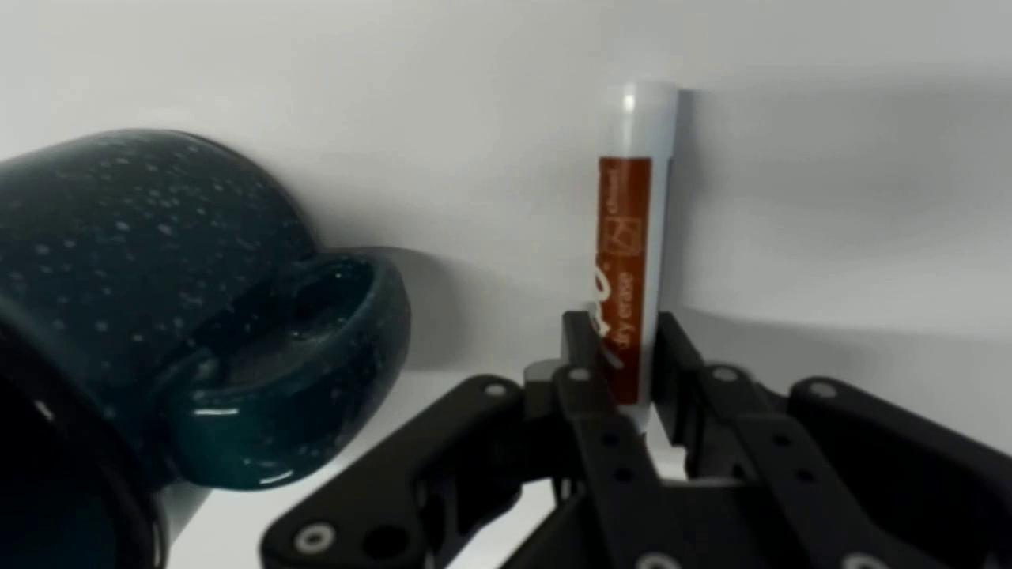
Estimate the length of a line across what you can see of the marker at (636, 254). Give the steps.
Real size ≈ 1.7 cm
Endpoints: (596, 251), (662, 257)
Apparent size = √((662 − 596)² + (257 − 251)²) = 66 px
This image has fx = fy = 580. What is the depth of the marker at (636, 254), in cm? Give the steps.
Depth = focal length × real size / apparent size = 580 × 1.7 / 66 = 14.9 cm
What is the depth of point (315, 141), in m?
0.169
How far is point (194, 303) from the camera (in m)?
0.130
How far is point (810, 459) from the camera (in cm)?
9.2
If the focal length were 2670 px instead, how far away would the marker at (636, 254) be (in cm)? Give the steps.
Depth = focal length × real size / apparent size = 2670 × 1.7 / 66 = 68.8 cm
